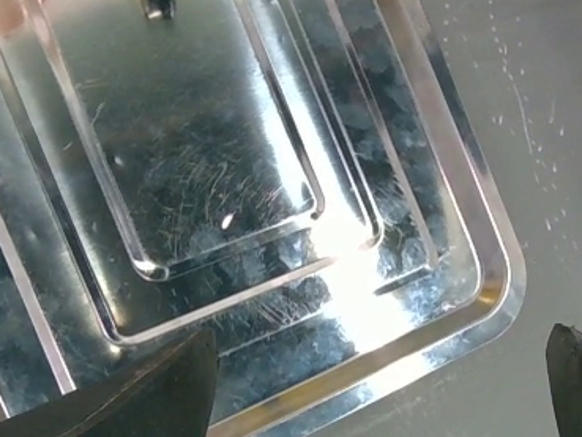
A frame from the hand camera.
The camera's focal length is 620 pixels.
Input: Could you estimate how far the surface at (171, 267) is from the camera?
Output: 27.1 centimeters
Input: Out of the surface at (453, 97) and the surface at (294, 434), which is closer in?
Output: the surface at (294, 434)
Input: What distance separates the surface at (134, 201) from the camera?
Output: 27.3 centimeters
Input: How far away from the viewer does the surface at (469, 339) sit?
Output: 29.0 centimeters
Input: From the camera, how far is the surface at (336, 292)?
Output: 28.5 centimeters
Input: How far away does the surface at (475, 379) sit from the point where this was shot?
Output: 29.4 centimeters
